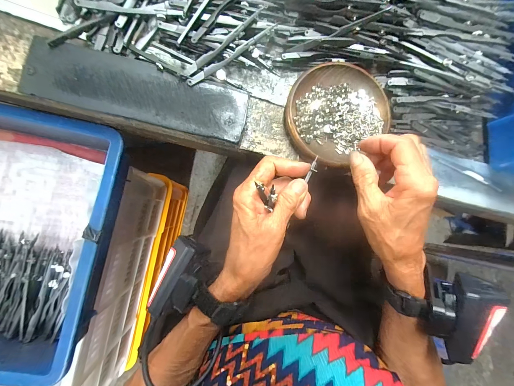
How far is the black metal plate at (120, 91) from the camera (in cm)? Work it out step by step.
Opposite edges: (24, 63), (246, 118)
Actual size ≈ 23.2 cm
Size in pixels = √((246 - 24)² + (118 - 63)²) = 229 px
Focal length ≈ 240 px
Distance from the camera = focal length · actual size / size in pixels = 240 · 23.2 / 229 = 24.3 cm
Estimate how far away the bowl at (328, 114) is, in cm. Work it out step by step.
Opposite edges: (284, 115), (390, 115)
Actual size ≈ 11.9 cm
Size in pixels = 390 - 284 = 106 px
Distance from the camera = focal length · actual size / size in pixels = 240 · 11.9 / 106 = 26.9 cm
